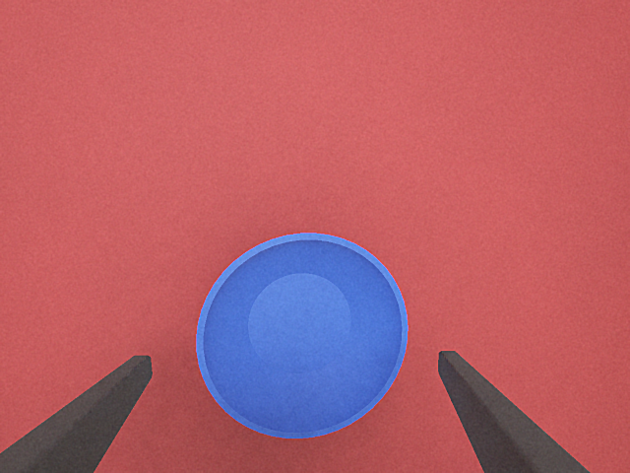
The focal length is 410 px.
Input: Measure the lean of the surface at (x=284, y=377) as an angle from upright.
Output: 55°
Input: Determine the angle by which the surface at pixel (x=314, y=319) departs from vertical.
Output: 90°
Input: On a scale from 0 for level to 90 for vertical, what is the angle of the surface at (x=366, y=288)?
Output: 42°
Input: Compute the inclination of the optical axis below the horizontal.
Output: 77°
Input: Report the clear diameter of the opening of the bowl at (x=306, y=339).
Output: 88mm
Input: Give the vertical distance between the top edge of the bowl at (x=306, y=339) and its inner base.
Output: 19mm
